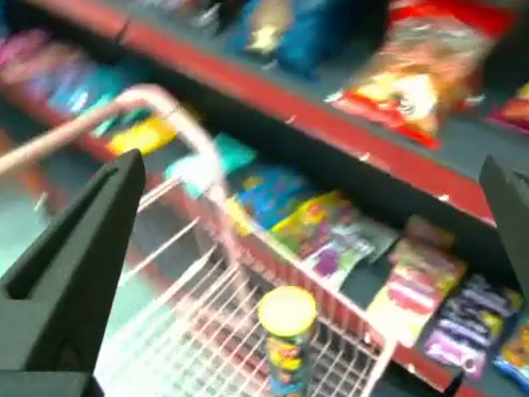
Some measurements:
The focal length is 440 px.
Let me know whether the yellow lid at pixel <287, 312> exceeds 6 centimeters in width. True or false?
true
